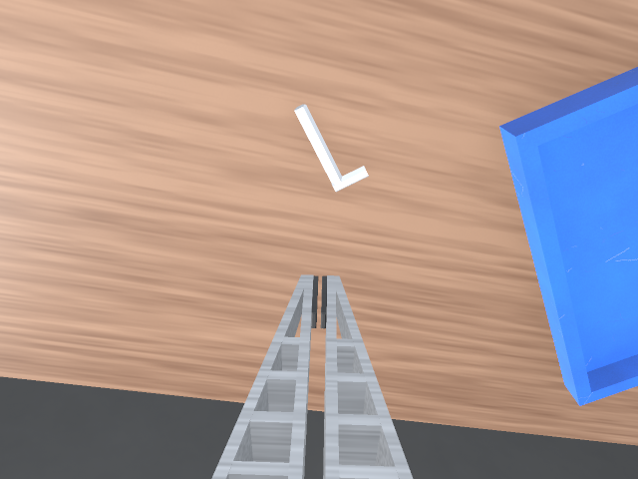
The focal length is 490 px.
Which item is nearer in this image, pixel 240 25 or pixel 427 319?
pixel 240 25

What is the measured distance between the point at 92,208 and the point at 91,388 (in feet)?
1.34

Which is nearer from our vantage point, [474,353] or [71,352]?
[71,352]

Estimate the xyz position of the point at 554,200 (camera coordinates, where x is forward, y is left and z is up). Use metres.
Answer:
(0.219, -0.105, 0.018)

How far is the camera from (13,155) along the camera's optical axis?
0.20 m

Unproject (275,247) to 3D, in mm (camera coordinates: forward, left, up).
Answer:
(223, 20, -4)

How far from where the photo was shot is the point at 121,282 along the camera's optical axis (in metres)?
0.23

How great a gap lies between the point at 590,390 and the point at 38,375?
28.4 cm

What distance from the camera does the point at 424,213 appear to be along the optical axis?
0.22 metres

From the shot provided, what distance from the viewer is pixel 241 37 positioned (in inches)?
7.13

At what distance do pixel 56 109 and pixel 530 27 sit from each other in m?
0.18

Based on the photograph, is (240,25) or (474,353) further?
(474,353)

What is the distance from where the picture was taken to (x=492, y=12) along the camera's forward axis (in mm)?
184

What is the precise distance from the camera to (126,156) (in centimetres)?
19.8

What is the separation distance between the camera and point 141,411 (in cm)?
53.1

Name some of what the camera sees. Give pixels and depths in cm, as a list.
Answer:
- hex key (325, 153): 19.9 cm

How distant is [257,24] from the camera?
0.18 metres

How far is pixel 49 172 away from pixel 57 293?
5.9 centimetres
